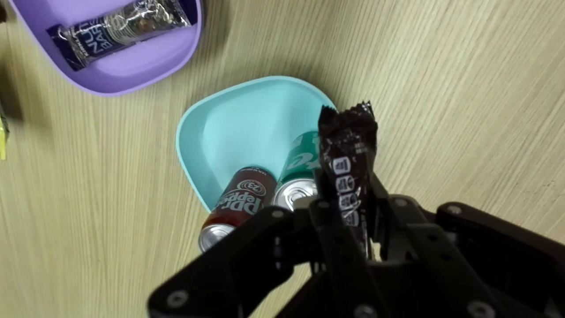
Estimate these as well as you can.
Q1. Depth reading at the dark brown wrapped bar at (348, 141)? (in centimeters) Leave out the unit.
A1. 14.1

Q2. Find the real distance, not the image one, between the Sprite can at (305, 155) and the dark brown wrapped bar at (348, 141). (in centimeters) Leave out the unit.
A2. 14.6

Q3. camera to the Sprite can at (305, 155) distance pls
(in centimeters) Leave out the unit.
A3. 28.6

